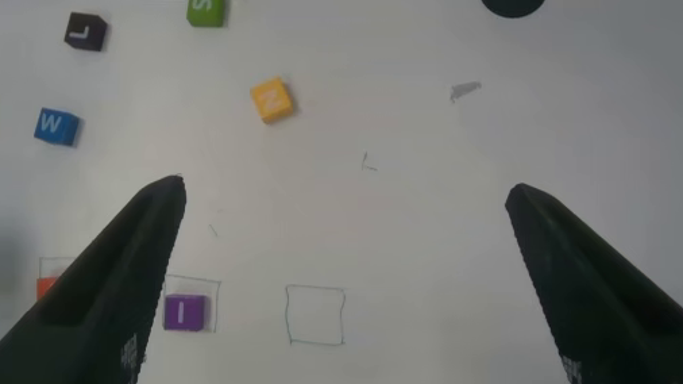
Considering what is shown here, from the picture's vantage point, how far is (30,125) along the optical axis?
1.325 ft

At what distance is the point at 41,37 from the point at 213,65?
0.597ft

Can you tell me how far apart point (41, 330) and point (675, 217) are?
0.44m

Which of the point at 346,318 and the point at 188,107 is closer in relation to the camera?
the point at 346,318

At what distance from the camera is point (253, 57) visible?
407 millimetres

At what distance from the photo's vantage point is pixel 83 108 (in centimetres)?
40.5

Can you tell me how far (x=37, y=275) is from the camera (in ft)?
1.25

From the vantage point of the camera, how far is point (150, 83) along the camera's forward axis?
40.6 cm

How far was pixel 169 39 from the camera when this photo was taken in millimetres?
412

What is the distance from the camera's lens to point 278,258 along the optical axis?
1.236 ft

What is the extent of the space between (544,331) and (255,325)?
23.8 centimetres

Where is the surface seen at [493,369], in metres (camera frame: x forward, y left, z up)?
(0.357, -0.123, -0.145)

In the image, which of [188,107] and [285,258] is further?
[188,107]

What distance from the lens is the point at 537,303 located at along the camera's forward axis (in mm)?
365

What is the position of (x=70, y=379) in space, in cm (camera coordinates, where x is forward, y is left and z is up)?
(6.4, 4.3, -2.9)

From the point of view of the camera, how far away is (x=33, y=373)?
0.208 feet

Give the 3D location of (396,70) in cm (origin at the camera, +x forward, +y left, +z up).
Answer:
(40.0, -4.8, 10.7)

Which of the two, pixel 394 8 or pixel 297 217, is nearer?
pixel 297 217

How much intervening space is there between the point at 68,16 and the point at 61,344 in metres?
0.46

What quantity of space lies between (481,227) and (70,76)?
1.333 ft
